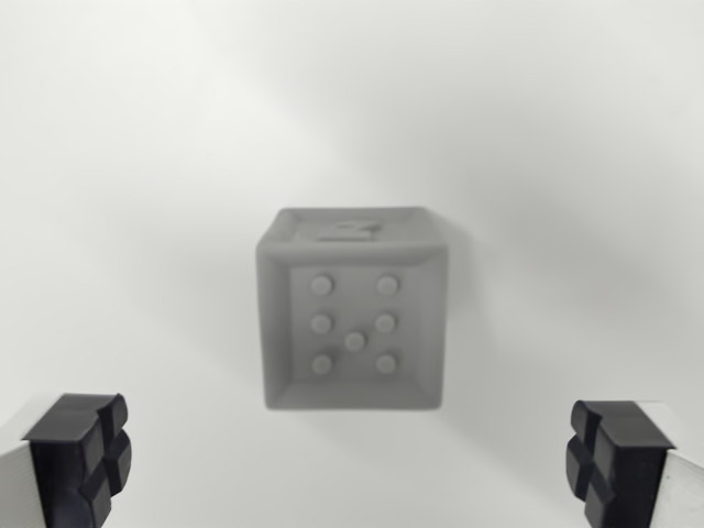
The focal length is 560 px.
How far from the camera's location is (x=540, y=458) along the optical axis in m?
0.237

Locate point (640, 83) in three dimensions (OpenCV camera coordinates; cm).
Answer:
(9.7, -6.3, 19.4)

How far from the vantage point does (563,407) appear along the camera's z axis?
230 mm

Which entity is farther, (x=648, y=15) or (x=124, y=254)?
(x=124, y=254)

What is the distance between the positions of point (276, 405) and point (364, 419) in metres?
0.069

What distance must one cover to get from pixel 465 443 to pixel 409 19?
167 mm

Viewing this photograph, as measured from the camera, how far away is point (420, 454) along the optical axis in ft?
0.777

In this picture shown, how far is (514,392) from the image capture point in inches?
8.98

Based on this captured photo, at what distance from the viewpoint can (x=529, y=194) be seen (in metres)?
0.205

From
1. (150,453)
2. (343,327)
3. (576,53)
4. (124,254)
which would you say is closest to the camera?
(343,327)

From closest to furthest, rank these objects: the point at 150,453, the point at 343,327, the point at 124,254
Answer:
the point at 343,327
the point at 124,254
the point at 150,453

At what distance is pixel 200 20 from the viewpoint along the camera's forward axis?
0.622ft

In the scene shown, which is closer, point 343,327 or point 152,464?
point 343,327

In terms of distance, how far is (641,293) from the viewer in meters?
0.216

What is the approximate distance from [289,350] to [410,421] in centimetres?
8.5

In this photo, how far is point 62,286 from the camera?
216mm

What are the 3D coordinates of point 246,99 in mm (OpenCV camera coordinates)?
(-40, -59, 197)

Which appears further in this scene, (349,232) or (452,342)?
(452,342)

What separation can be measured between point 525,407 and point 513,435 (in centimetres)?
1.4

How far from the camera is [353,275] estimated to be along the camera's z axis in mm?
163

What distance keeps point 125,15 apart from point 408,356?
0.148 metres

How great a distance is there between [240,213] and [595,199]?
0.131 meters

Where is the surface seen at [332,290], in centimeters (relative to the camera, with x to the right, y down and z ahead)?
(-0.8, 0.7, 16.4)
